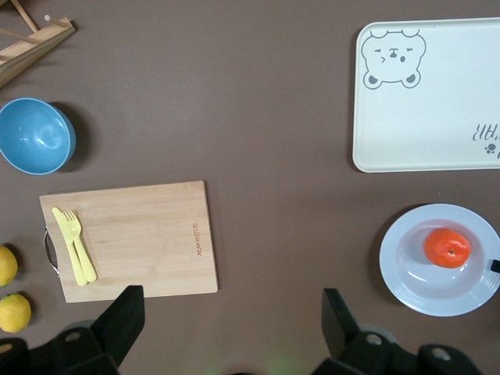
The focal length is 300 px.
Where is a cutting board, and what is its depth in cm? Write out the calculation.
Position in the image: (146, 237)
Edge pixels: (54, 250), (210, 236)
Size in the image = √((210 - 54)² + (250 - 236)²) = 157 px
Real size ≈ 32.5 cm
Depth = focal length · real size / size in the image = 300 · 32.5 / 157 = 62.1 cm
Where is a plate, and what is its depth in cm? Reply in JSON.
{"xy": [436, 291], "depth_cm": 63.4}
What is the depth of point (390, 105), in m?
0.563
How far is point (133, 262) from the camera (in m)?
0.624
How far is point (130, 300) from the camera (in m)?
0.134
